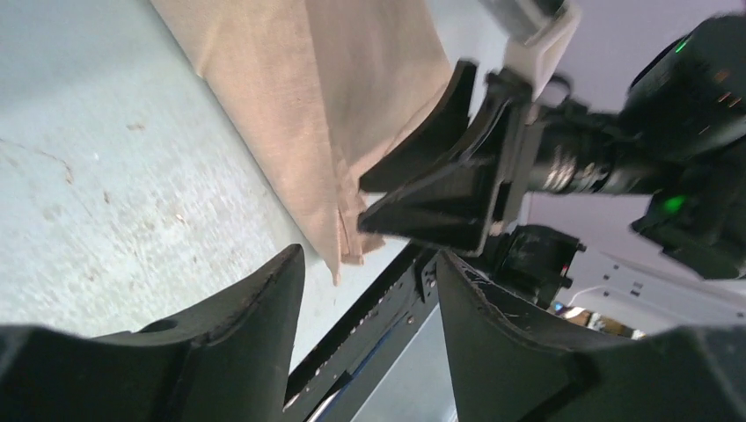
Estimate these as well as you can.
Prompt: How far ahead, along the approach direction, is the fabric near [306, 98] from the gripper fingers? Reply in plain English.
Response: I'd say 4.3 inches.

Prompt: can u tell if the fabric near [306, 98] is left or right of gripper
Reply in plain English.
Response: The answer is left.

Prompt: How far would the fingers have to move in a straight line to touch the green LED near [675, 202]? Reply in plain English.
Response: The gap is 8.2 inches.

